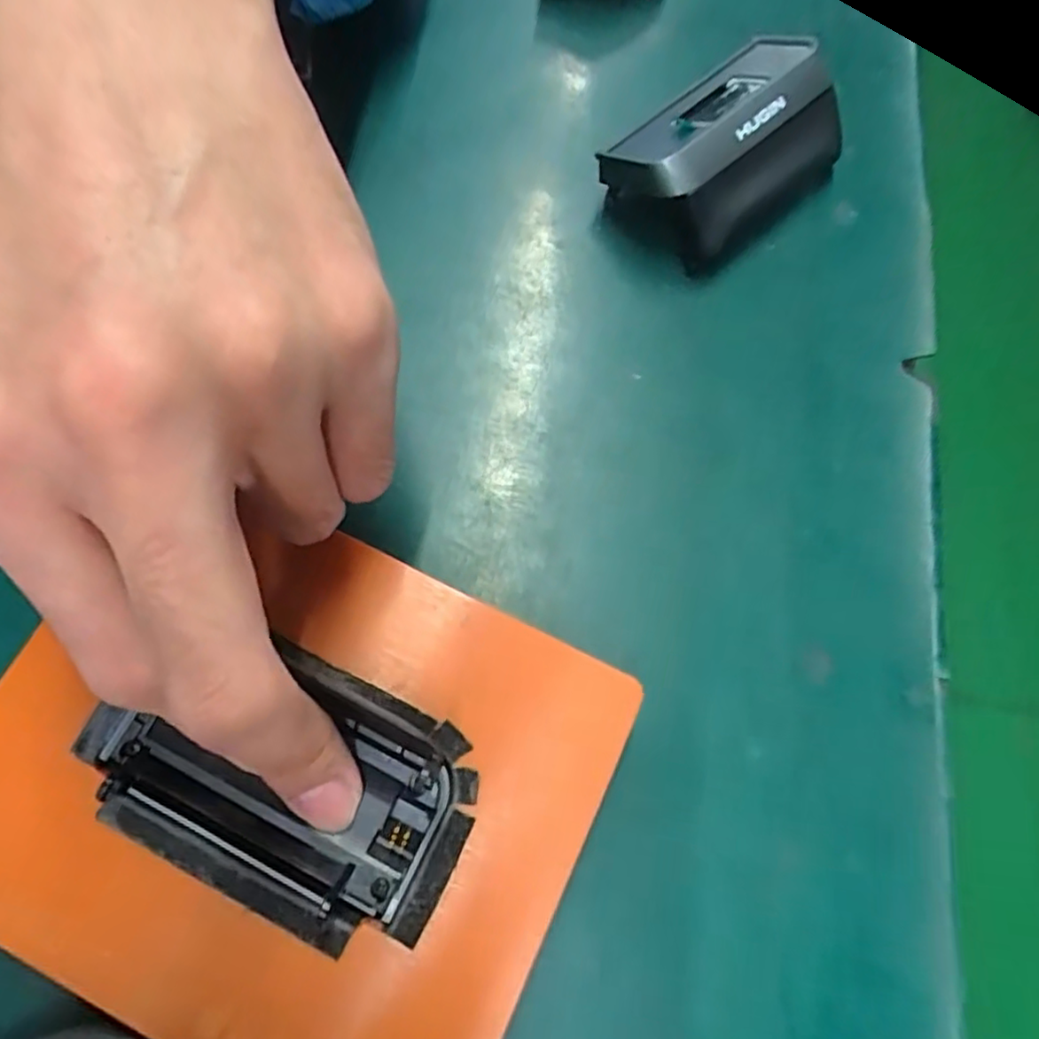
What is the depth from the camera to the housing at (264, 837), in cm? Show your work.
Opposite edges: (94, 709), (444, 886)
Physical span across the line of sight ≈ 8.8 cm
Span in pixels = √((444 - 94)² + (886 - 709)²) = 392 px
Focal length ≈ 630 px
Distance from the camera = focal length × physical span / span in pixels = 630 × 8.8 / 392 = 14.1 cm
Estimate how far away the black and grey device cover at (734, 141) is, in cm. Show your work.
Opposite edges: (622, 215), (826, 66)
Physical span across the line of sight ≈ 7.9 cm
Span in pixels = √((826 - 622)² + (215 - 66)²) = 253 px
Distance from the camera = focal length × physical span / span in pixels = 630 × 7.9 / 253 = 19.7 cm
